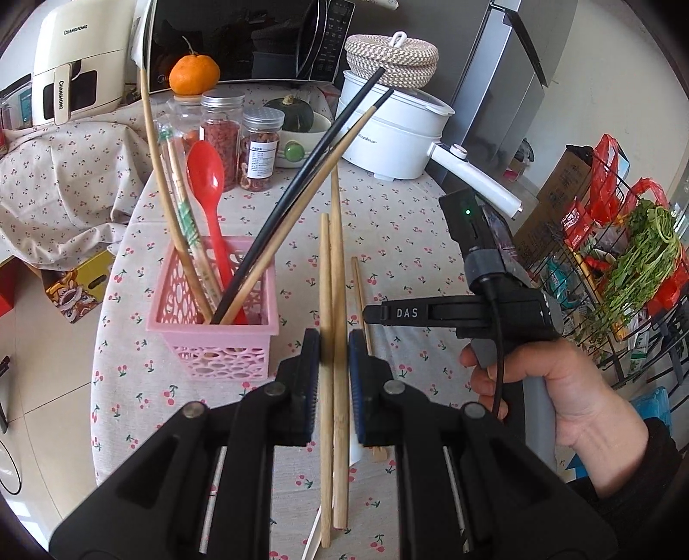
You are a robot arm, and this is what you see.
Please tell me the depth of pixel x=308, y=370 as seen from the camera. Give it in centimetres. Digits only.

8.8

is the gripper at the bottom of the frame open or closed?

mostly closed, slight gap

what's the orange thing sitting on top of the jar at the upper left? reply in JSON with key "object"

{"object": "small pumpkin"}

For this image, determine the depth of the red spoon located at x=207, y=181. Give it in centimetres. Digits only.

15.7

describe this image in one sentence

A wrist-camera view of a kitchen table with a floral cloth, where black gripper jaws are around light wooden chopsticks near a pink basket of utensils, while a hand holds another gripper device on the right.

